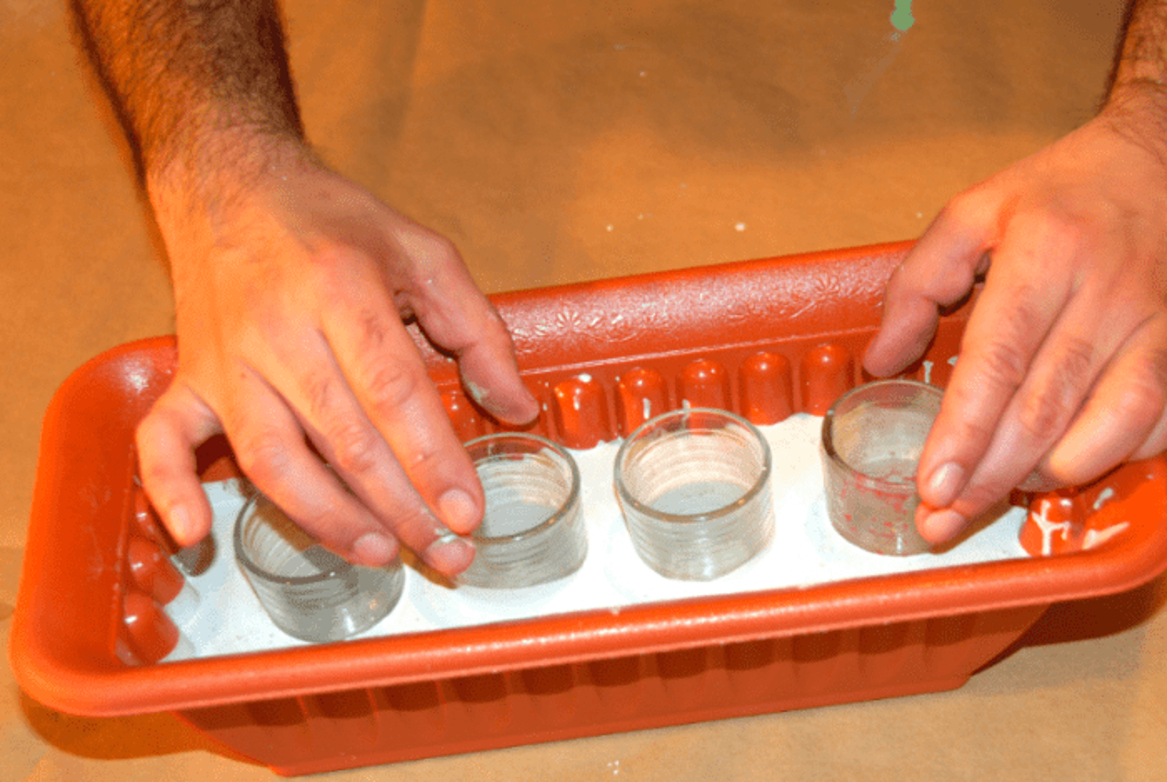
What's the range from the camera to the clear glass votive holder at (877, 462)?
66.0 cm.

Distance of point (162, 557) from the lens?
64.3 cm.

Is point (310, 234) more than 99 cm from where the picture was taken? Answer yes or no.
No.

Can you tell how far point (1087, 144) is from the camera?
60.4 cm.

